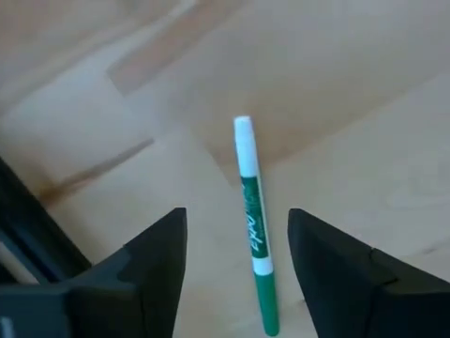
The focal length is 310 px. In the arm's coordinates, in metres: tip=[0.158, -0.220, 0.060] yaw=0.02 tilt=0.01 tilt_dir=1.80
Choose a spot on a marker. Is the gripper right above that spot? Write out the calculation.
Marker: pixel (243, 123)
Going straight down, the gripper lands at: (234, 169)
Offset right in the picture ~ 0.005 m
Offset up in the picture ~ 0.026 m
Picture right, in the arm's axes = (cos(yaw), sin(yaw)) = (cos(0.02), sin(0.02)) = (1.000, 0.020)
Picture up, in the arm's axes = (-sin(yaw), cos(yaw)) = (-0.020, 1.000)
Move = offset right * picture right + offset up * picture up = 0.005 * (1.000, 0.020) + 0.026 * (-0.020, 1.000) = (0.004, 0.026) m
Target = tip + move = (0.158, -0.220) + (0.004, 0.026) = (0.162, -0.194) m
Distance to move = sqrt(0.004**2 + 0.026**2) = 0.026 m
Lined up (within 0.02 m)? 0.026 >= 0.02, so no
